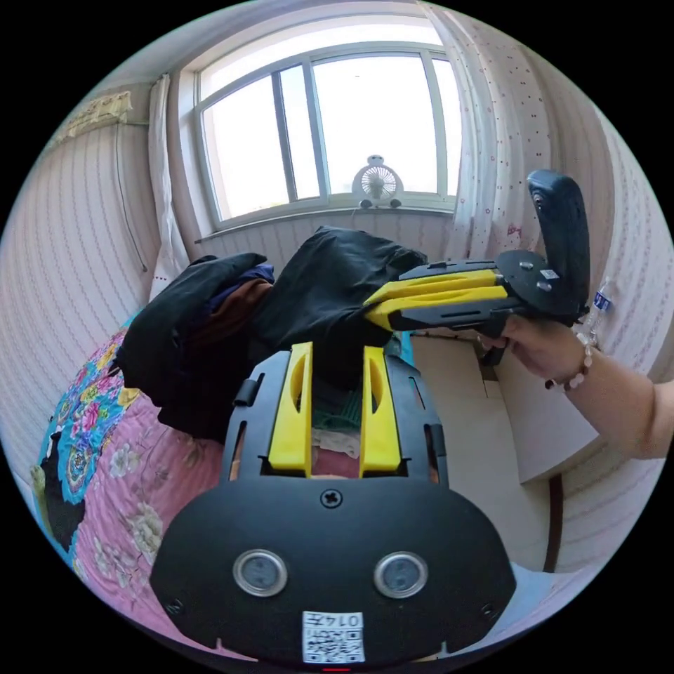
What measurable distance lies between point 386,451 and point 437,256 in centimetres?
138.0

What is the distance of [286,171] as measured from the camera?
1.122 m

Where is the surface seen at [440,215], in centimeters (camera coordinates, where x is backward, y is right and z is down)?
(-94.0, 60.3, -76.0)

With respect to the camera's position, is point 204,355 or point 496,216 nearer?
point 204,355

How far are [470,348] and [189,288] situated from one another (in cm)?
178.7

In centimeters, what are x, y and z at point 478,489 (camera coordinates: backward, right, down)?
(-70.9, 73.4, 77.0)

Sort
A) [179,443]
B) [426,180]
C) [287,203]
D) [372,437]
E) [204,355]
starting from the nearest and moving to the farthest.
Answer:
[372,437] → [204,355] → [179,443] → [426,180] → [287,203]

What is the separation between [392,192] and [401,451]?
1359 millimetres

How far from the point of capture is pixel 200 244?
1.463 metres

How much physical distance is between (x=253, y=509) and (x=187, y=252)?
2.255 metres

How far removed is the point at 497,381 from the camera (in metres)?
1.161

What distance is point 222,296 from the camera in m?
0.307

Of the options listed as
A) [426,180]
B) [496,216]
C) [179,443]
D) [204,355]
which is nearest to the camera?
[204,355]

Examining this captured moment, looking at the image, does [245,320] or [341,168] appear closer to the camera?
[245,320]

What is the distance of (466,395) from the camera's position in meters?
1.127

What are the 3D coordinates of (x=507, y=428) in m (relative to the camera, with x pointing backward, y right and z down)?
(-0.900, 1.056, 0.539)

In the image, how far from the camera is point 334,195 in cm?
119.1

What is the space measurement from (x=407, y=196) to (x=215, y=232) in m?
1.722

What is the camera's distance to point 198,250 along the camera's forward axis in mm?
1495

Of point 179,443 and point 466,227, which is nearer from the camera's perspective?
point 179,443

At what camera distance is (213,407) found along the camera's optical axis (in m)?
0.353

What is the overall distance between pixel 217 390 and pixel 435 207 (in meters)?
1.510

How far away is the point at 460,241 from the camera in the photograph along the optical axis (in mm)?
920
